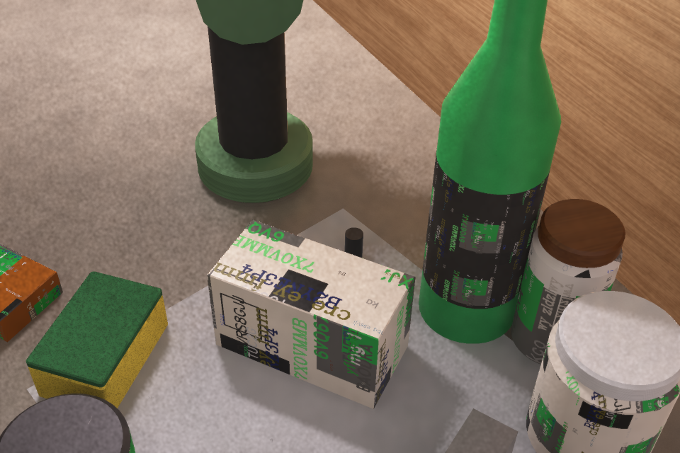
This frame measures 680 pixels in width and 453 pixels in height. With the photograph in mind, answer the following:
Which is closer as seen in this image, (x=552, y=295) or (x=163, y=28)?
(x=552, y=295)

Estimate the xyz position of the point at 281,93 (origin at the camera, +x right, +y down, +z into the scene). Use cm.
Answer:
(-4.9, -11.3, 72.3)

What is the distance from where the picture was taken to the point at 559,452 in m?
0.550

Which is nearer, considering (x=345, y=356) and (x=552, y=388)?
(x=552, y=388)

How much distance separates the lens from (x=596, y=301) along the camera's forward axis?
0.536 m

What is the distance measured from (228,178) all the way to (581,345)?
351 mm

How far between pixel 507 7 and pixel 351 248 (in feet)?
0.890

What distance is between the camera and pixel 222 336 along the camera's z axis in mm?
631

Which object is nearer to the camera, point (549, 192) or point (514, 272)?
point (514, 272)

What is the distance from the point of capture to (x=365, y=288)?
1.911 feet

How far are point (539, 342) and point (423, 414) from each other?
3.87 inches

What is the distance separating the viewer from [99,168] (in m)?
0.792

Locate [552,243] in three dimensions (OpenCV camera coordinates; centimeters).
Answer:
(13.8, 1.1, 55.9)

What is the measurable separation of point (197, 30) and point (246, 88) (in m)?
0.308

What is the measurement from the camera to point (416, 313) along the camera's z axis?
669mm

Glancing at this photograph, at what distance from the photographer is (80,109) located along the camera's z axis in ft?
2.817

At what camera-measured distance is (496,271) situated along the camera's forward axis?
0.594m
